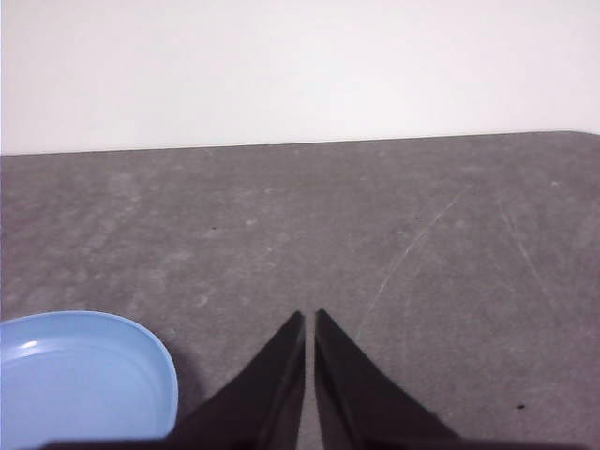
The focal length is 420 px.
> Do you know how far the fingertips are from the blue plate at pixel <81, 376>? (in meters)
0.236 m
